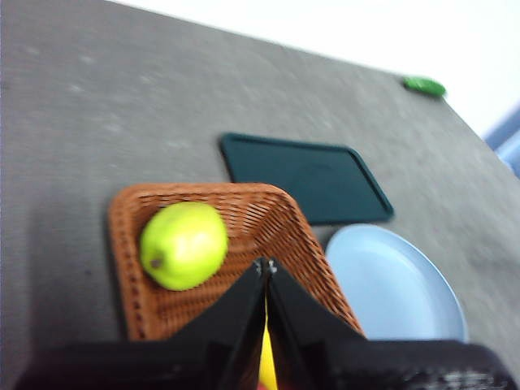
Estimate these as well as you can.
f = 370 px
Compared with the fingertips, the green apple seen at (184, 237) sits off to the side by 65 millimeters to the left.
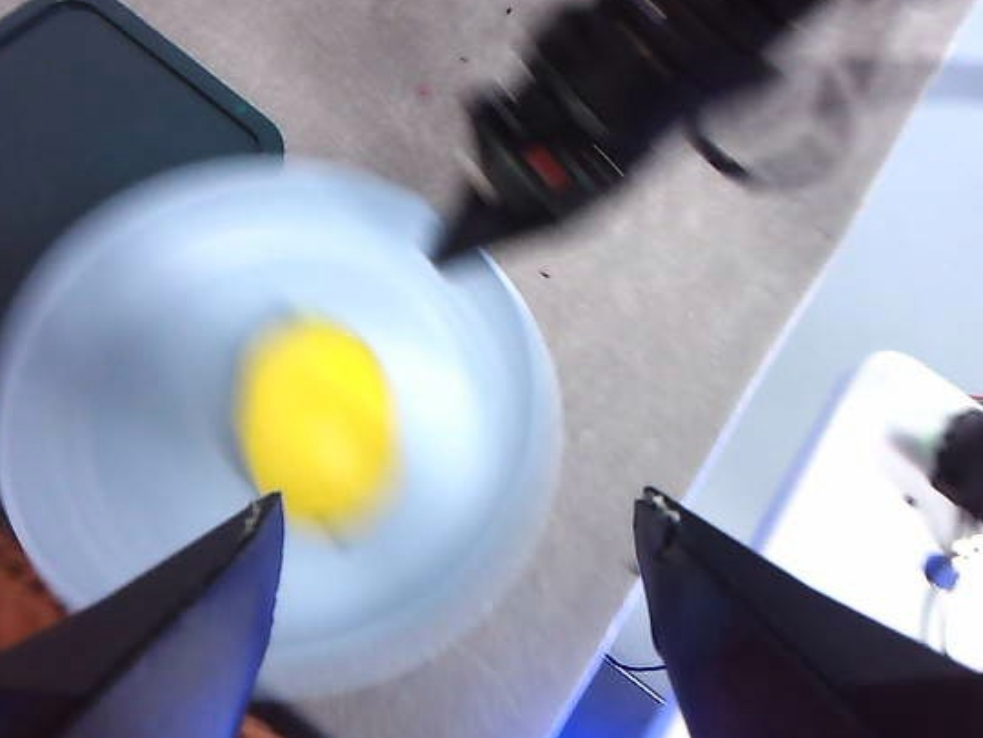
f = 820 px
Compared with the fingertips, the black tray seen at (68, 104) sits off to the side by 204 millimeters to the left.
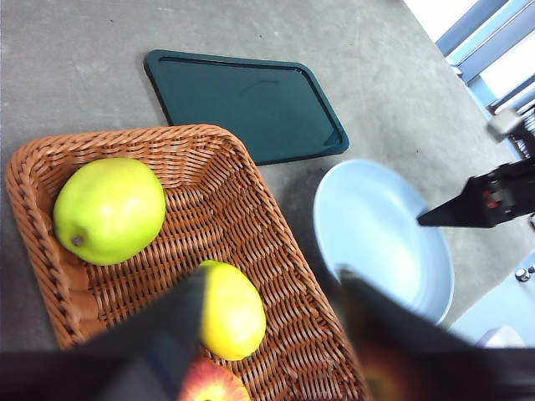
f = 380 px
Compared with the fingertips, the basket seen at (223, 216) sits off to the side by 49 millimeters to the left.
